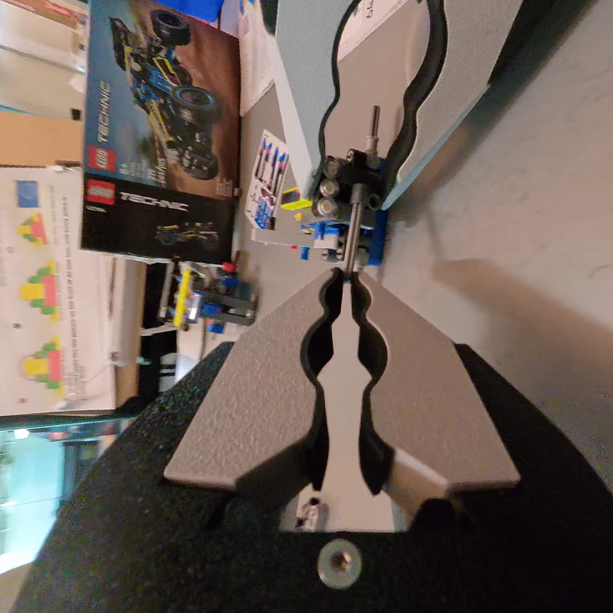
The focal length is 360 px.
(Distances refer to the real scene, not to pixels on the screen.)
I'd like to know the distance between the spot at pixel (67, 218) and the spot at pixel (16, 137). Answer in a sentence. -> It's about 0.105 meters.
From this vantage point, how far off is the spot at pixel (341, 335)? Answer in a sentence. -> It's about 0.224 meters away.
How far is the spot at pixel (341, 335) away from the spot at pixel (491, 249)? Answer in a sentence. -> My estimate is 0.109 meters.
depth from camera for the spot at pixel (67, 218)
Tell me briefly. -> 0.454 meters or so.
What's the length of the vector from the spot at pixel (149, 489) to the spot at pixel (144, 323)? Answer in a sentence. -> The distance is about 0.644 meters.
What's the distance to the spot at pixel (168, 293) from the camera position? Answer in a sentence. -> It's about 0.370 meters away.
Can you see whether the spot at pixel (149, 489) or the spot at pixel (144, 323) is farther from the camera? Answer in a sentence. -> That's the spot at pixel (144, 323).
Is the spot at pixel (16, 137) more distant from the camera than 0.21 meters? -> Yes
